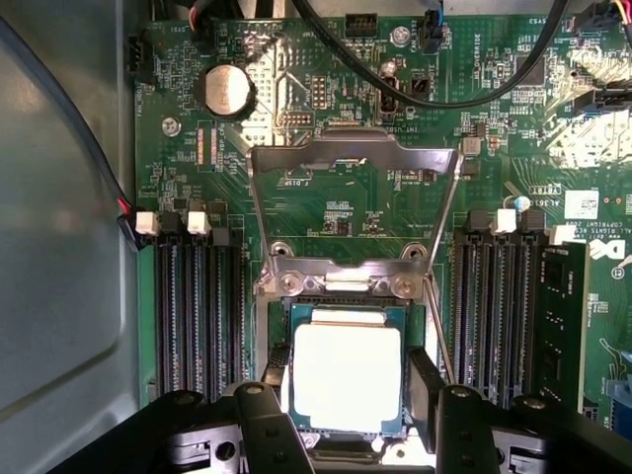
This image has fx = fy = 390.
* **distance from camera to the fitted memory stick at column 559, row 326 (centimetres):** 14.0
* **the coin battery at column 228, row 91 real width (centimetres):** 2.3
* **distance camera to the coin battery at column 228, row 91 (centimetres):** 15.8
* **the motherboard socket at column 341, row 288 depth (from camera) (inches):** 6.2
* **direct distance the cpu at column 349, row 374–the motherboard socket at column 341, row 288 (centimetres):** 3.5
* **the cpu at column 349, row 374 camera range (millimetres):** 158
